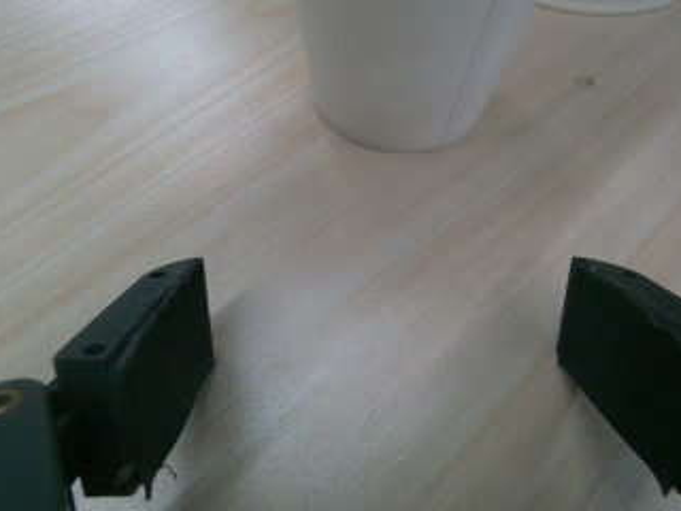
### How do the surface at (152, 411) and the surface at (439, 318) compare, which is closer to the camera? Answer in JSON.
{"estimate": "surface at (152, 411)"}

### Give me the range from the camera to the surface at (3, 96). [centimeters] No need to be exact. Answer in JSON.
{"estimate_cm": 14}

### I'd like the distance from the camera to the surface at (209, 139). [centimeters] No need to be exact. Answer in JSON.
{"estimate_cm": 13}

### Give the depth of the surface at (488, 37) relative to the camera. [centimeters] No need to be exact. Answer in JSON.
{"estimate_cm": 10}

### Figure out whether the surface at (218, 145) or the surface at (462, 54) is nearer the camera. Answer in JSON.
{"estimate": "surface at (462, 54)"}

### Estimate, in the real 3D scene, the distance from the surface at (462, 54) to the surface at (209, 139). [centimeters] No need to be exact. Answer in JSON.
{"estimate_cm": 7}

